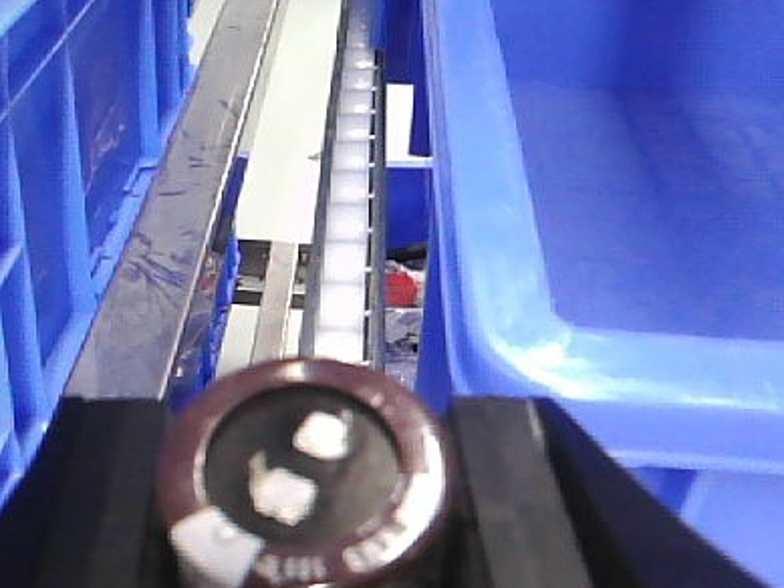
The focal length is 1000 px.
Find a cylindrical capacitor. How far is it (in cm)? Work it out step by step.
Location: (301, 488)
Opposite edges: (170, 537), (442, 537)
Apparent size = 442 - 170 = 272 px
Real size: about 2.4 cm
Depth = focal length * real size / apparent size = 1000 * 2.4 / 272 = 8.8 cm
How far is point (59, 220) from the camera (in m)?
0.379
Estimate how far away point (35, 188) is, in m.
0.342
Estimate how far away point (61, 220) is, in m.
0.382
